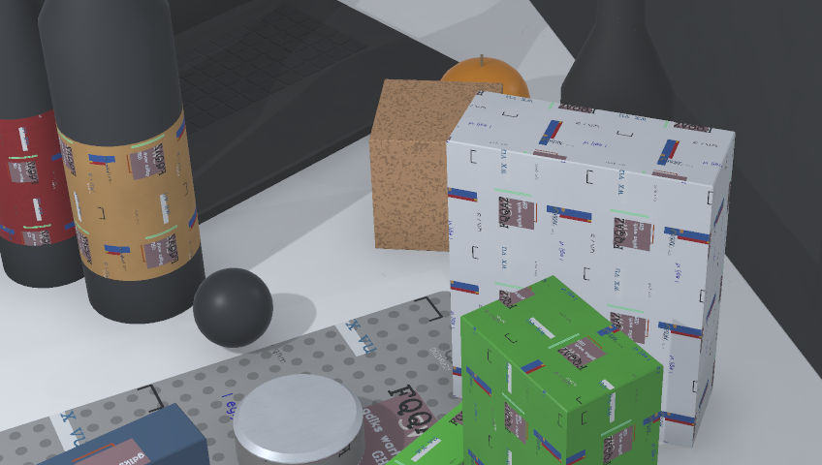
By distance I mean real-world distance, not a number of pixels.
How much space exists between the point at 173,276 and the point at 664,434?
0.37 meters

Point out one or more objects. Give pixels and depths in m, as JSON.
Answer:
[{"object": "box", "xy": [596, 229], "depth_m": 1.071}]

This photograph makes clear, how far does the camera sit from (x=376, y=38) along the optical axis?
5.161 ft

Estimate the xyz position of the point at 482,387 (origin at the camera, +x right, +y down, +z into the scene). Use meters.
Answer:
(0.042, 0.090, 1.022)

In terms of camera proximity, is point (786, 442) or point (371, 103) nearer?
point (786, 442)

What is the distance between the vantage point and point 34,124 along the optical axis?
1.23 meters

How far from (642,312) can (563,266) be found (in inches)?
2.24

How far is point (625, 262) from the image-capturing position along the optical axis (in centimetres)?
107.8

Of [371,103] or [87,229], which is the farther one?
[371,103]

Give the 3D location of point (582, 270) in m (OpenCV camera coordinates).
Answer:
(0.107, 0.024, 1.094)

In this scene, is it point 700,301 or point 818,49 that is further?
point 818,49

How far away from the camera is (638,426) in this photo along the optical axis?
38.88 inches

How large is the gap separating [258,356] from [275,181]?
21.2cm

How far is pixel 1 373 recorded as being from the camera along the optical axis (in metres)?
1.24

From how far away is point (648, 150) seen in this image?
3.465 feet

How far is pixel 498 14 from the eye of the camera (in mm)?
1625

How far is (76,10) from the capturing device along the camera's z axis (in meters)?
1.14

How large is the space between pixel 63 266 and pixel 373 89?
335mm
